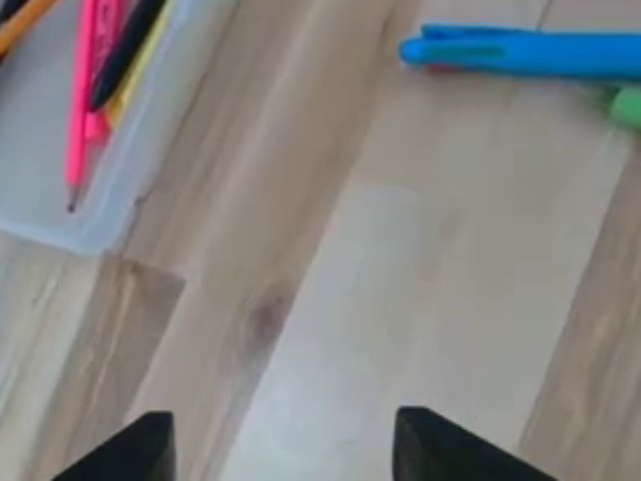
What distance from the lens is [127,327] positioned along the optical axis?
28.9 centimetres

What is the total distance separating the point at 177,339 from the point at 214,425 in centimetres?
3.7

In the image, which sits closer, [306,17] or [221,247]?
[221,247]

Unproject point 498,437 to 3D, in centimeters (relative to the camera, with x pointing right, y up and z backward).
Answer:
(5.6, -6.3, -24.6)

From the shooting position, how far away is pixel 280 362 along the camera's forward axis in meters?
0.270

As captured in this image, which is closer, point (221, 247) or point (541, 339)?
point (541, 339)

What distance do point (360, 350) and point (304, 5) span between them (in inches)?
5.80

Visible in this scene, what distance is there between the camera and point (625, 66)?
273 mm

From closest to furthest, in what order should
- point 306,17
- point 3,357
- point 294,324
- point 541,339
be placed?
point 541,339 → point 294,324 → point 3,357 → point 306,17

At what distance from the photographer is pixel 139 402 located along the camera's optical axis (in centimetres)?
27.7

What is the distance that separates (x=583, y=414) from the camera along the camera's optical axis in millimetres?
243

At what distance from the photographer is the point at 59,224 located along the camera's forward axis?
0.308m

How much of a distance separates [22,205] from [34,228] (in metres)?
0.040

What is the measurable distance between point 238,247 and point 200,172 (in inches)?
1.49

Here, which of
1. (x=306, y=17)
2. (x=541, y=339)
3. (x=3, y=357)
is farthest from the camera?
(x=306, y=17)

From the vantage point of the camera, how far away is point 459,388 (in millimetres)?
254

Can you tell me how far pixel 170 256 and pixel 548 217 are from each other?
5.43 inches

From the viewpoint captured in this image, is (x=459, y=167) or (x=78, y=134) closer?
(x=459, y=167)

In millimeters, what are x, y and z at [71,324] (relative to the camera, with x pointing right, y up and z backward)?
(-100, -34, -295)

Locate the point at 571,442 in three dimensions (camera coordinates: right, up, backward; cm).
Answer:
(7.7, -6.3, -24.1)

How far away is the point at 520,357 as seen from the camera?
9.98 inches

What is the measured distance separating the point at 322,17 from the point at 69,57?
0.115 m

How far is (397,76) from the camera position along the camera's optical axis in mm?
301
